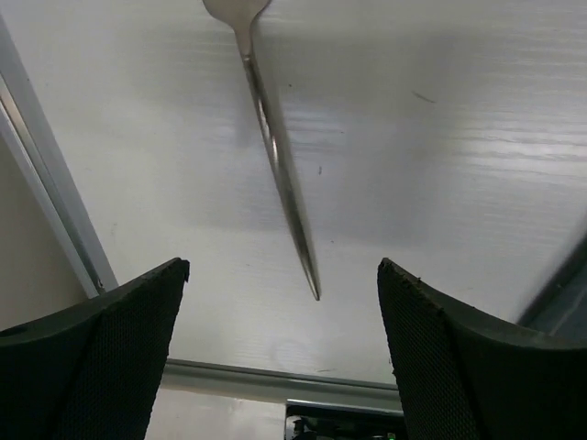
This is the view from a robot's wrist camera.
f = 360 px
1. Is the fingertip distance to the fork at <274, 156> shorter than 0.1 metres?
Yes.
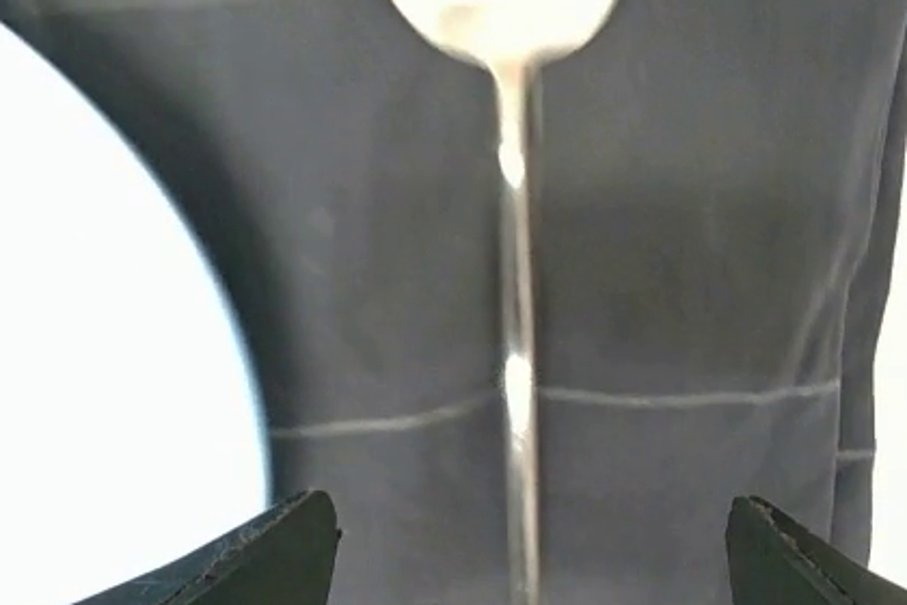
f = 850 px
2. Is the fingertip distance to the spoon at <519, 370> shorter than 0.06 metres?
Yes.
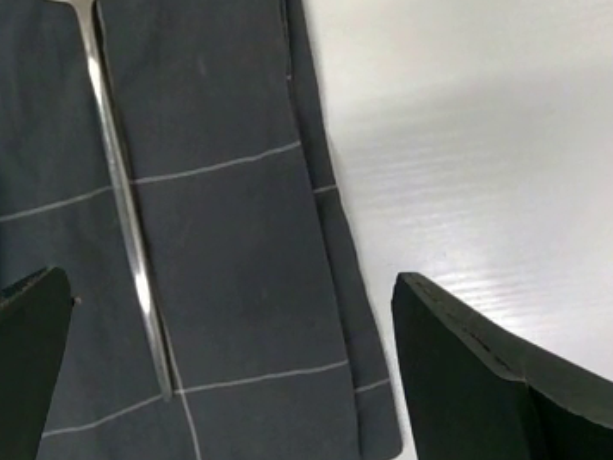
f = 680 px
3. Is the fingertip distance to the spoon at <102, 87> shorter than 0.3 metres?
Yes.
